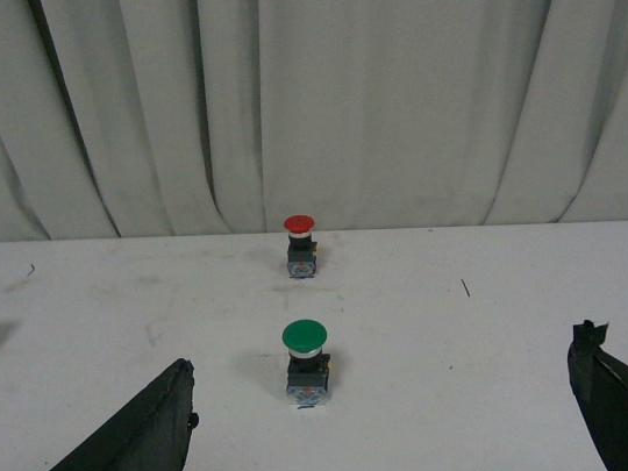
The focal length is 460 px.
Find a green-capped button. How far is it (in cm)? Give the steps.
Position in the image: (304, 335)
Edge pixels: (283, 336), (326, 336)
Span in pixels = 326 − 283 = 43 px
True span ≈ 3.6 cm
Depth = focal length × true span ÷ span in pixels = 460 × 3.6 ÷ 43 = 38.5 cm
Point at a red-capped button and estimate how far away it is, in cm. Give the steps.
Position in the image: (300, 222)
Edge pixels: (284, 224), (314, 224)
Span in pixels = 314 − 284 = 30 px
True span ≈ 3.8 cm
Depth = focal length × true span ÷ span in pixels = 460 × 3.8 ÷ 30 = 58.3 cm
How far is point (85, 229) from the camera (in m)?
0.705
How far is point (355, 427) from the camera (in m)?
0.401
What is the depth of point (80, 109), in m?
0.579
